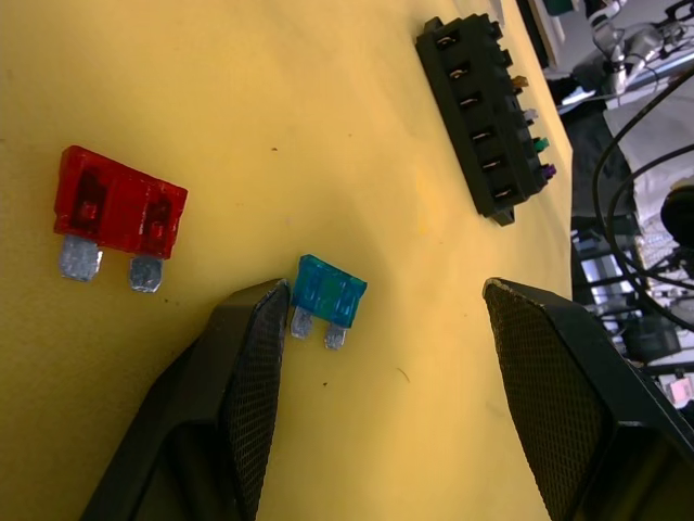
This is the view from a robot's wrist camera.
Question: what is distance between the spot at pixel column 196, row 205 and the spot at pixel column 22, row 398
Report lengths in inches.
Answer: 1.8

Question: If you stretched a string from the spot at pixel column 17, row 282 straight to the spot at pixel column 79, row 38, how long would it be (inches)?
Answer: 1.8

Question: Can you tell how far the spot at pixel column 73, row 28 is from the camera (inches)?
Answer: 3.0

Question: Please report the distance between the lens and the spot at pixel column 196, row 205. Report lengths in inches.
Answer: 3.5

